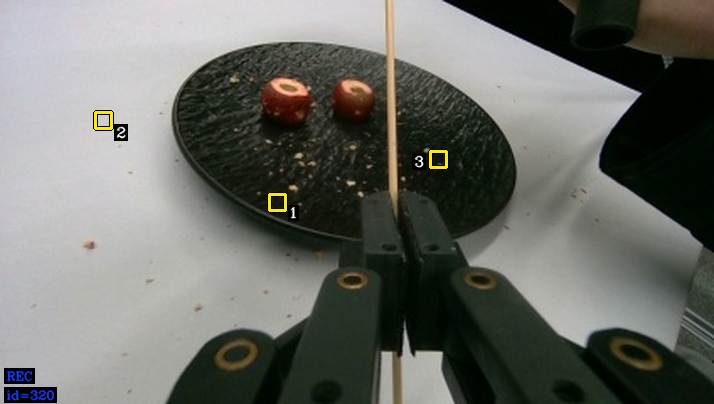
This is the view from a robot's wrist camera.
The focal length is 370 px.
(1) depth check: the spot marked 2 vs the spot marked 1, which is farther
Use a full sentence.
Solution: Measured from the camera, the farther of the spot marked 2 and the spot marked 1 is the spot marked 2.
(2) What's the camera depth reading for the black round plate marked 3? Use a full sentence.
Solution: From the viewpoint of this photo, the black round plate marked 3 is 23.5 cm away.
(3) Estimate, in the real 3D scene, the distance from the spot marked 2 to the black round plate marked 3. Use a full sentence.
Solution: Measured in 3D, the distance from the spot marked 2 to the black round plate marked 3 is 20.3 cm.
